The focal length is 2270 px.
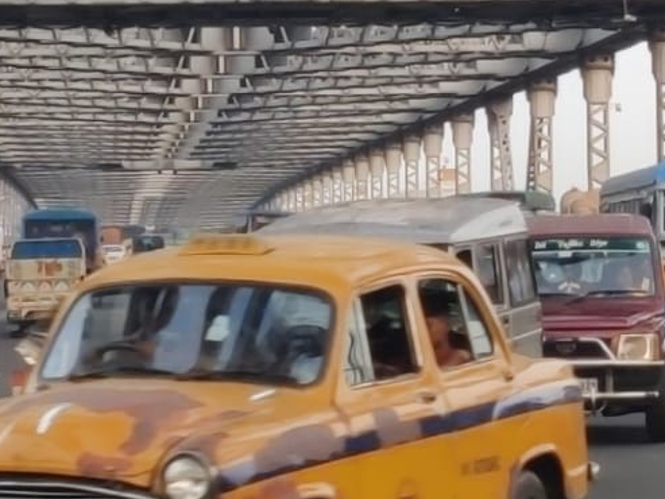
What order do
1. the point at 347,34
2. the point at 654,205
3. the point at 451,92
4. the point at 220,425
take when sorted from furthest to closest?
1. the point at 451,92
2. the point at 347,34
3. the point at 654,205
4. the point at 220,425

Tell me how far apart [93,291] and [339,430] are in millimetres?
1564

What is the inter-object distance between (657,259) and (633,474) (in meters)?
4.69

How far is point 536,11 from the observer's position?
4825 cm

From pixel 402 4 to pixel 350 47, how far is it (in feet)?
35.5

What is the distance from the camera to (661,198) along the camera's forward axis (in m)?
31.0

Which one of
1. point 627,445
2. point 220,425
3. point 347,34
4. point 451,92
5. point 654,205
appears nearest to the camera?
point 220,425

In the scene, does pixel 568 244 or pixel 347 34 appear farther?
pixel 347 34

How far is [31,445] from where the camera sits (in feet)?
29.0

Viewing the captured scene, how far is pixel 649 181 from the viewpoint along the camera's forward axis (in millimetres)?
32100

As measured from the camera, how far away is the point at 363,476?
31.3ft

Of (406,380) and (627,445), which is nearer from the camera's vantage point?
(406,380)

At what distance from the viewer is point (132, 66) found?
230 ft

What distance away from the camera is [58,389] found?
31.9 feet

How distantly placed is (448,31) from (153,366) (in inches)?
1982

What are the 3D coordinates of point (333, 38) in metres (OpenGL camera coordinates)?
(0.03, 5.72, -61.58)

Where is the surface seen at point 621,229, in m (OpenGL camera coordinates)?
(2.93, 0.20, -23.26)

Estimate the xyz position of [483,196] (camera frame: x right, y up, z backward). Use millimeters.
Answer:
(1489, 526, -22510)

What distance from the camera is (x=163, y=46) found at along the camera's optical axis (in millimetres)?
59628

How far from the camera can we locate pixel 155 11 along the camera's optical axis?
4728 cm

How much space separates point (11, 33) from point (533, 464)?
47.8 m

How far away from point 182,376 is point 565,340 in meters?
12.7

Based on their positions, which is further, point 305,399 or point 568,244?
point 568,244
